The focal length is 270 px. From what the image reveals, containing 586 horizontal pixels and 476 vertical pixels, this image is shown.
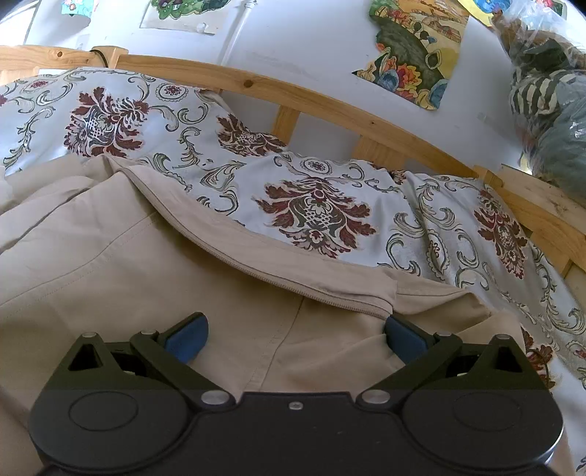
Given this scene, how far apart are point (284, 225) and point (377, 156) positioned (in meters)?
0.352

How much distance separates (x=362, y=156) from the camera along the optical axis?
0.564 metres

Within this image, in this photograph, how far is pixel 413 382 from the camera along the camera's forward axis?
0.061 m

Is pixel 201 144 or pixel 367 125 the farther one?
pixel 367 125

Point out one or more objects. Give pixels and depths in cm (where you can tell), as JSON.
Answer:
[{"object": "garment", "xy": [110, 264]}, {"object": "wooden bed rail", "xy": [330, 103], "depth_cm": 51.5}, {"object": "bedspread", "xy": [319, 212], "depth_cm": 34.7}]

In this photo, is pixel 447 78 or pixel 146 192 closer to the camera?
pixel 146 192

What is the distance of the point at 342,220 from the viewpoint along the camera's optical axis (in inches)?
13.81

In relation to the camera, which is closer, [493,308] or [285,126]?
[493,308]

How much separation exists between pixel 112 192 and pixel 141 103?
14.47 inches

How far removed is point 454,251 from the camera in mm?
334

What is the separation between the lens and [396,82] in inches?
21.03

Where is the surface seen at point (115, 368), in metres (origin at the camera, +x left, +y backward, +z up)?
(0.051, -0.060, -0.033)

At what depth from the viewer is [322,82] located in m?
0.546

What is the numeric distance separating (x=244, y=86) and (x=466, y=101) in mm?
556

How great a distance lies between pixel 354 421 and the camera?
0.157 ft

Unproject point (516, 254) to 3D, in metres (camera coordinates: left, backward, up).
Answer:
(-0.373, -0.356, -0.003)

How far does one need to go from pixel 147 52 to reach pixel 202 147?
1.368ft

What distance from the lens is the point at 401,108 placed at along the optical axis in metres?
0.562
